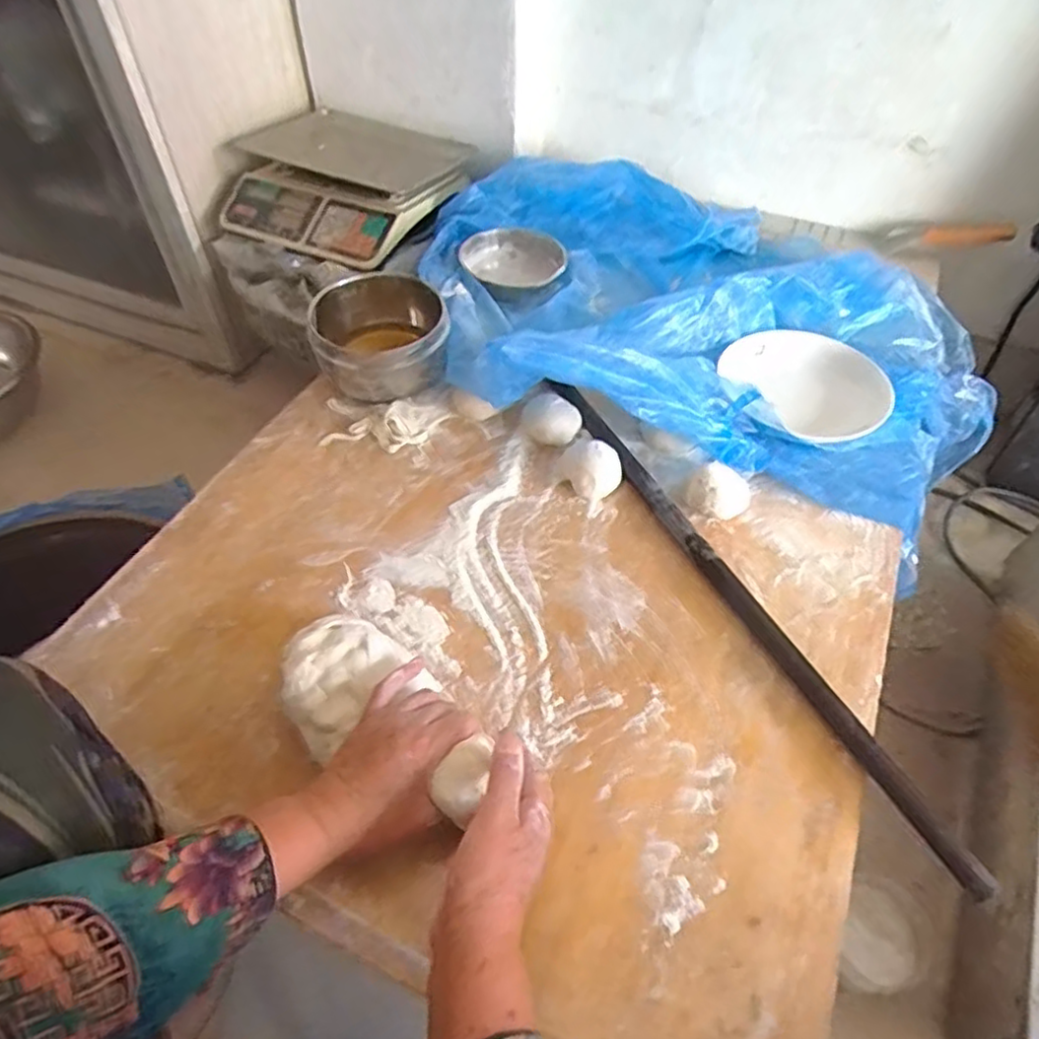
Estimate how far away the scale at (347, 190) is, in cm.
109.8
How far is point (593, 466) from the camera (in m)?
0.70
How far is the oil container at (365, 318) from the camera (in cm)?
80.1
